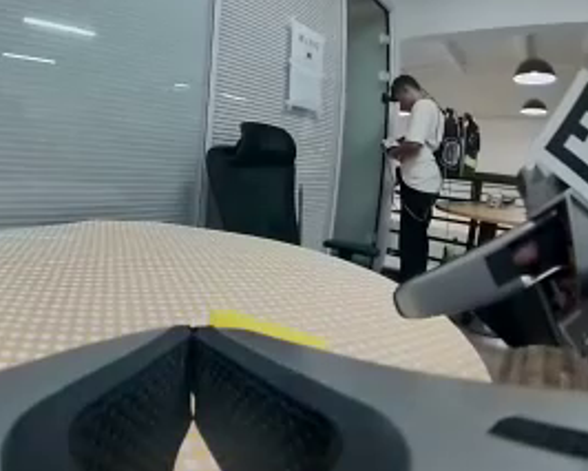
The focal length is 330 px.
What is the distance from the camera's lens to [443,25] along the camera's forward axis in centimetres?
248.2

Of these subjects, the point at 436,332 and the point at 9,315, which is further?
the point at 436,332

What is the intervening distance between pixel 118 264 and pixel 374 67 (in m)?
2.578

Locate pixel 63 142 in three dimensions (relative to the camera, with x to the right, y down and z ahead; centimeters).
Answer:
(-66.4, -25.8, 78.7)

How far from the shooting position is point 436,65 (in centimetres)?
274.3

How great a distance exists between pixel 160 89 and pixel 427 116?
1.612 meters

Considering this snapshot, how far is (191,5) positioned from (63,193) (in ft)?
2.785

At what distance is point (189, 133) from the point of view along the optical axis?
1.166m

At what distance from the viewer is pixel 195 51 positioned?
1094 millimetres

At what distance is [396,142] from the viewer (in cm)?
213.1

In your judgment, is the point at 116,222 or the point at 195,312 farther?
the point at 116,222

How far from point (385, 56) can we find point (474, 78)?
775 mm

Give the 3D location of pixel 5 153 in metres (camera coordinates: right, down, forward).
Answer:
(-0.766, -0.198, 0.657)

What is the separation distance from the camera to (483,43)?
2497mm

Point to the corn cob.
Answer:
(266, 330)

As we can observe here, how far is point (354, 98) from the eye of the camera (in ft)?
7.706

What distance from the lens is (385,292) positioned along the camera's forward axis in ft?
2.180

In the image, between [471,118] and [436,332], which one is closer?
[436,332]
